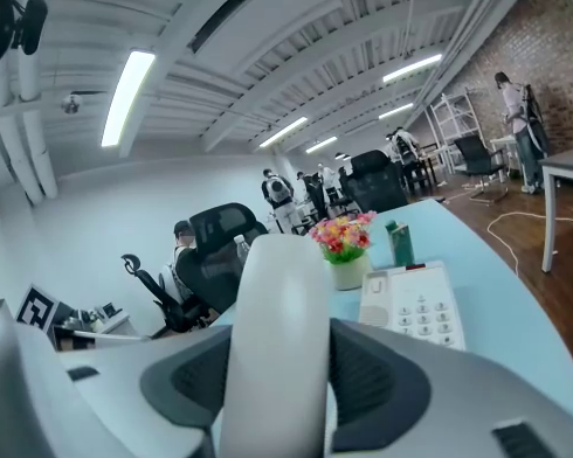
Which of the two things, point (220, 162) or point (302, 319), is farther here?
point (220, 162)

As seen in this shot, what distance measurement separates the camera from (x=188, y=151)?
311.4 centimetres

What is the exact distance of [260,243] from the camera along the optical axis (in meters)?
0.12

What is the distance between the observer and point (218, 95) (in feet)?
7.73

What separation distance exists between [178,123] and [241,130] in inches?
59.88

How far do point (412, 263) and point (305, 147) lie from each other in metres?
5.46

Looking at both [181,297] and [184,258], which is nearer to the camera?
[184,258]

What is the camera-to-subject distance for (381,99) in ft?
12.42

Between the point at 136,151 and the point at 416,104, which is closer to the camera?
the point at 136,151

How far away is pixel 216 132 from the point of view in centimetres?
312.9

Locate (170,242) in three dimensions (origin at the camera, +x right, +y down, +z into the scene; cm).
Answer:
(-182.6, 20.7, 248.3)

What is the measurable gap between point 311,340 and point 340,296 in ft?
1.26

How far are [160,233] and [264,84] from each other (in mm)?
2860

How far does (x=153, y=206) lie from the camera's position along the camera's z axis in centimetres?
240.7

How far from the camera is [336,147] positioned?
5094 mm

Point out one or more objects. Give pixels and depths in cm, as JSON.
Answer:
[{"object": "handset", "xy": [280, 365], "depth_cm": 7.9}]

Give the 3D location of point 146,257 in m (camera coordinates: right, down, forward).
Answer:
(-2.021, 0.409, 2.153)

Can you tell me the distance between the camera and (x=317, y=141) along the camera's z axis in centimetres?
504.3
